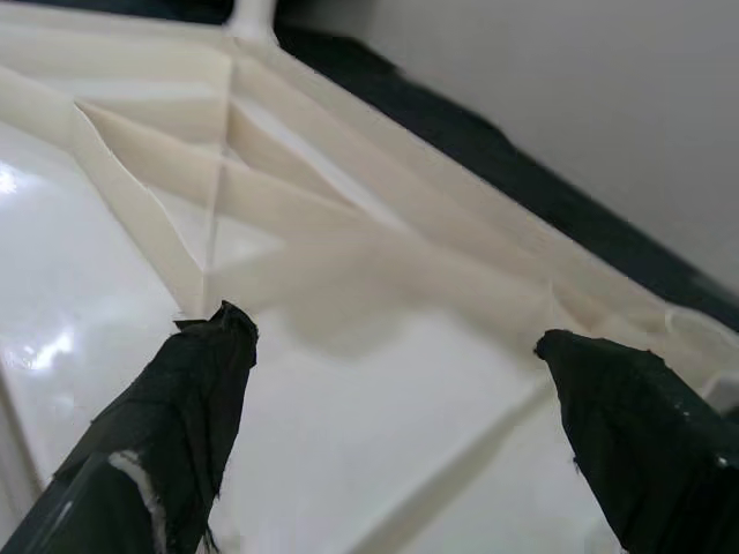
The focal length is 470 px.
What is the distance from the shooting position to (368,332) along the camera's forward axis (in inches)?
8.72

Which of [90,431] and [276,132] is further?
[276,132]

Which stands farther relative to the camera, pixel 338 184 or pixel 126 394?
pixel 338 184

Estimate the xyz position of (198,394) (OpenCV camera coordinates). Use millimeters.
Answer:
(-26, 18, 71)

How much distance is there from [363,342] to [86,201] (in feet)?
0.499

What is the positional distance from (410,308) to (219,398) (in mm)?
175

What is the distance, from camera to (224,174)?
0.263 metres

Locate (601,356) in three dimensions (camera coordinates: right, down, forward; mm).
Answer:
(42, 14, 84)

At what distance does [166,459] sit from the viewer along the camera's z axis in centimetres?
6.3

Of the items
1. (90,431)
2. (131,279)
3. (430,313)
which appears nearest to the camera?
(90,431)

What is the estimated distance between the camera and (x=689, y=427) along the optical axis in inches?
2.53

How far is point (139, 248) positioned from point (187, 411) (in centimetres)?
16.8

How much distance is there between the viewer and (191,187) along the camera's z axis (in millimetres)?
259

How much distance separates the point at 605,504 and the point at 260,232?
211mm

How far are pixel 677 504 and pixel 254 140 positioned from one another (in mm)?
310

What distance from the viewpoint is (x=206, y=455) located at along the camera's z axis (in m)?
0.074

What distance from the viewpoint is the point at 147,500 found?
60mm

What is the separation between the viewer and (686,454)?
2.49 inches

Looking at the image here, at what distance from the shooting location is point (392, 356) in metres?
0.213

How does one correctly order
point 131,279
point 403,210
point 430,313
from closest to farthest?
point 131,279
point 430,313
point 403,210

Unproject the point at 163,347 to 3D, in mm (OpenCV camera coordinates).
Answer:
(-34, 12, 77)

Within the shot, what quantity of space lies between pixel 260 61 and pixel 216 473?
0.416 m
